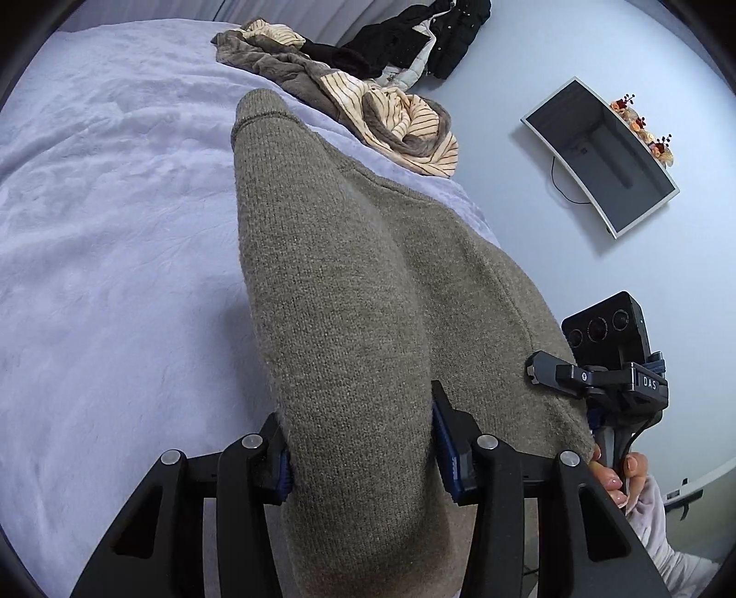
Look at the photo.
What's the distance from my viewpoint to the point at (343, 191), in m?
0.113 m.
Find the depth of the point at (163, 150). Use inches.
9.7 in.
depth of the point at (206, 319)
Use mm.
212 mm.
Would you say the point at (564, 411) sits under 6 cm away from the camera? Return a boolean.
False
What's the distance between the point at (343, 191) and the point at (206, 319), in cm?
17.1 cm.
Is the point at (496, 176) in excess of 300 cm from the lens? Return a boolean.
False
